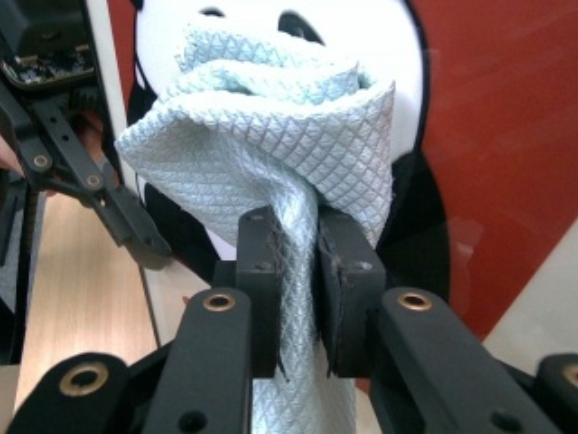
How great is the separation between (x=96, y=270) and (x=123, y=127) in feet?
0.848

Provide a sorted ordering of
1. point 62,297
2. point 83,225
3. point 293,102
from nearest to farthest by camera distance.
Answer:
point 293,102 → point 62,297 → point 83,225

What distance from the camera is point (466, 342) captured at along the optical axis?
0.061m

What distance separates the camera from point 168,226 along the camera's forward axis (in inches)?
6.73

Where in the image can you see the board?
(530,136)

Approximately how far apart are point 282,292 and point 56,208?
0.413 m

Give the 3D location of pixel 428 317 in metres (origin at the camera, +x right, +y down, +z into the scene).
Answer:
(0.023, 0.017, 0.067)

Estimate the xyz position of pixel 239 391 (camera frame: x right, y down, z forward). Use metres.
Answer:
(-0.007, 0.023, 0.051)

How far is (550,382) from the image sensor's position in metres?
0.058

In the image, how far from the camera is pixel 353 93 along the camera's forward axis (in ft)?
0.259

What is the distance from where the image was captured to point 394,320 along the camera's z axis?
6.6 centimetres

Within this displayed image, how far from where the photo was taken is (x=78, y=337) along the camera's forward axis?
322 mm

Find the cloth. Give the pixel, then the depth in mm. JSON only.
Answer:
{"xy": [277, 136], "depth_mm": 80}

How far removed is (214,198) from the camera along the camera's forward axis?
0.100 metres

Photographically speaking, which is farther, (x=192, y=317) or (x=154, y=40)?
(x=154, y=40)

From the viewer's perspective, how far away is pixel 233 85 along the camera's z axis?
8.3 centimetres

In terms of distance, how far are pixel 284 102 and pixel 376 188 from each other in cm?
2.8

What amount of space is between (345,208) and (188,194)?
0.040 metres

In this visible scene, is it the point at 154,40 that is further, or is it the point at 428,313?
the point at 154,40
